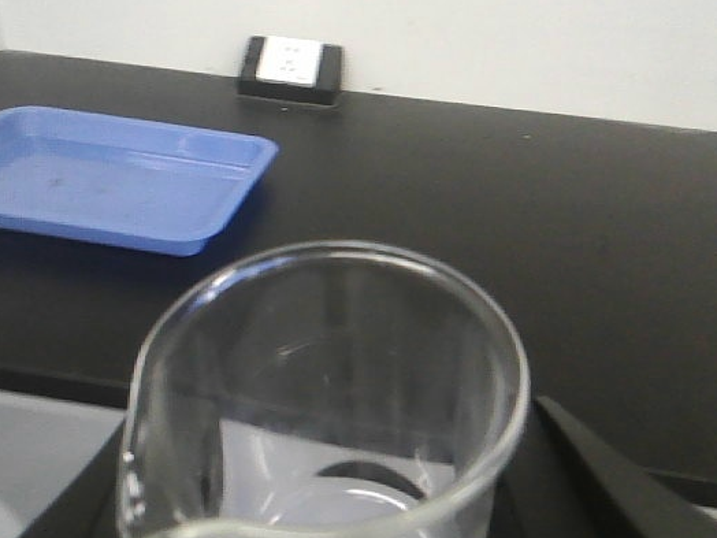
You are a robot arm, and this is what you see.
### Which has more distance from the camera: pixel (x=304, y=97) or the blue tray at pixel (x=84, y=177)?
Pixel (x=304, y=97).

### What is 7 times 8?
7 times 8 is 56.

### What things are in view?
A clear cup or beaker, a blue tray, a black box with a white top, a dark tabletop and parts of a dark gripper are in view.

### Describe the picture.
A clear, empty cup or beaker is close to the camera in front of a dark table, with a blue tray on the left and a small black and white box at the back edge.

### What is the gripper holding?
It appears to be holding a clear, empty cup or beaker.

